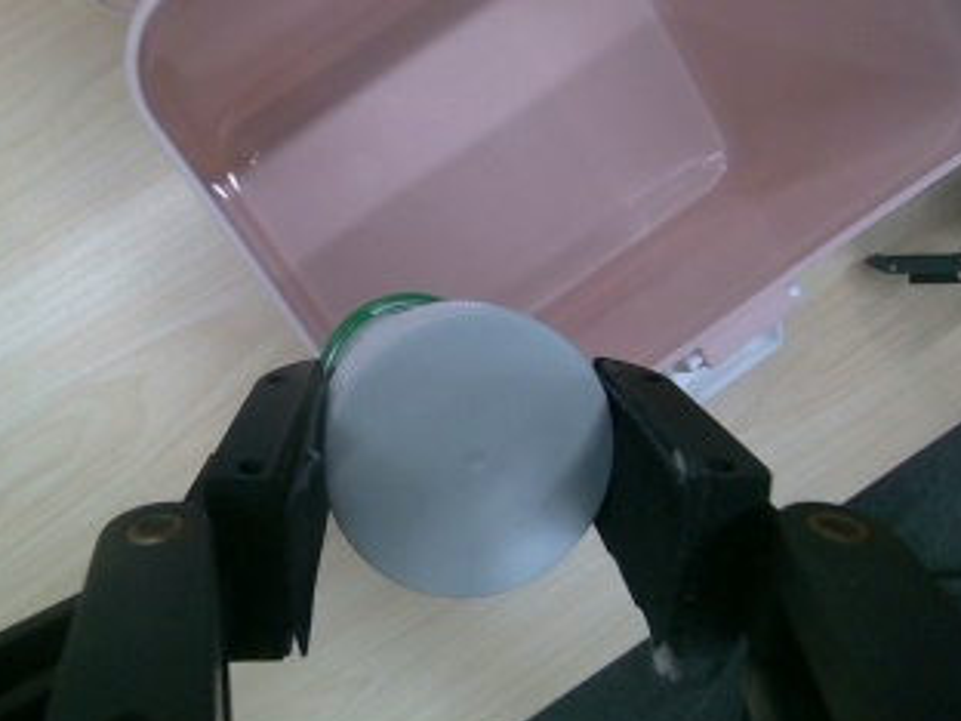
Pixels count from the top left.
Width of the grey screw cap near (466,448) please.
1.6 inches, roughly.

